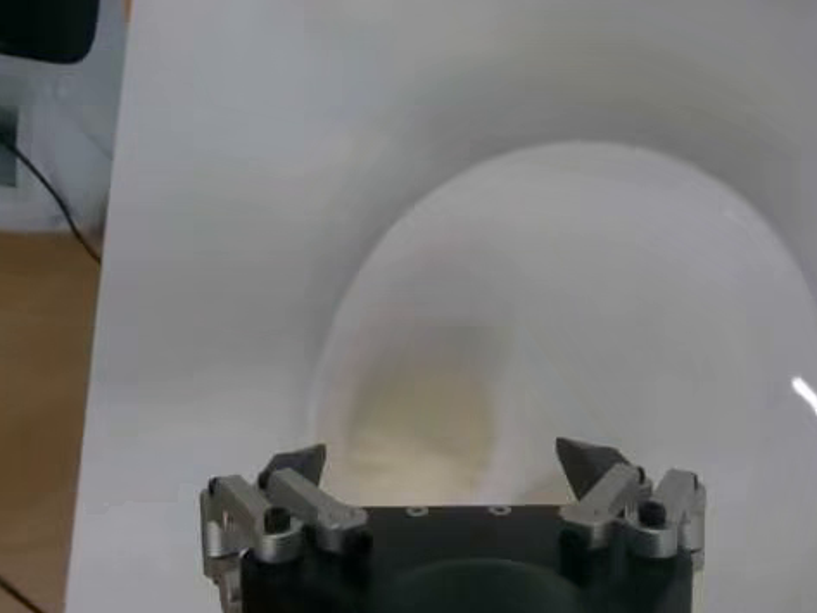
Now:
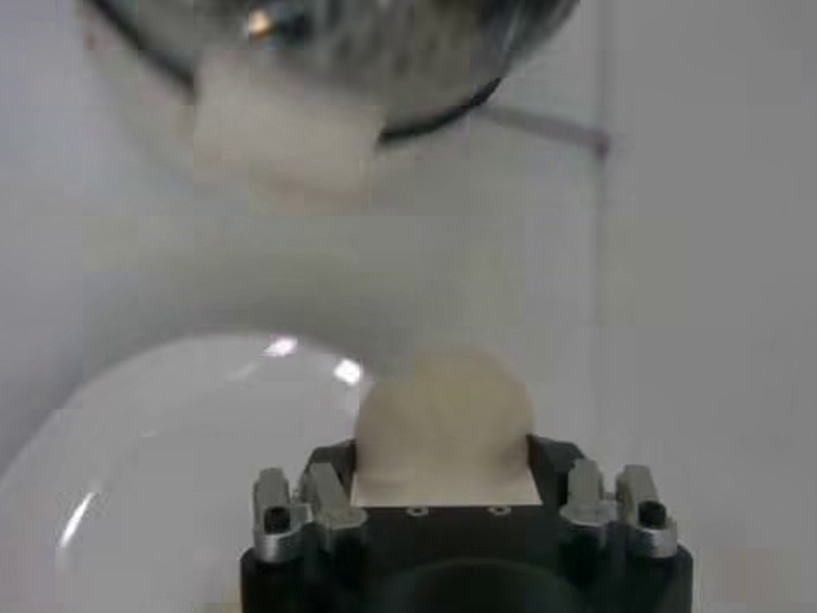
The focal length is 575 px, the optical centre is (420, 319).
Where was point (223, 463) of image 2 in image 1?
[593, 297]
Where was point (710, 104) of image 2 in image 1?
out of view
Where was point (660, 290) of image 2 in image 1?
out of view
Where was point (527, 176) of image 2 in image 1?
out of view
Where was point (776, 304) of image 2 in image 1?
out of view
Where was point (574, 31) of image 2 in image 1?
out of view
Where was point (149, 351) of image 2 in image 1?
[511, 149]
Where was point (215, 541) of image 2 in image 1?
[582, 391]
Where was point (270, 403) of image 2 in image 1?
[652, 223]
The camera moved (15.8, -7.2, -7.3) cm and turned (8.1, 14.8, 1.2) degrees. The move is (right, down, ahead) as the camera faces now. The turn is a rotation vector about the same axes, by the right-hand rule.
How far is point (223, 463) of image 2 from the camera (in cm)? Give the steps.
In image 1: (593, 297)
Lens distortion: small
Corrected for the turn = (593, 297) rotated by (-8.1, -14.8, -1.2) degrees = (440, 376)
Parallax in x = 440 - 223 = 217 px
Pixels from centre = 440 - 420 = 20 px
Depth = (focal length * move right - pixels from centre * move ahead) / parallax = (575 * 15.8 - 20 * (-7.3)) / 217 = (9085 - (-146)) / 217 = 9231 / 217 = 42.5 cm
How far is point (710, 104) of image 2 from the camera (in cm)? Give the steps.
In image 1: out of view, so can't triangulate
Depth by eye ~ 65.8 cm
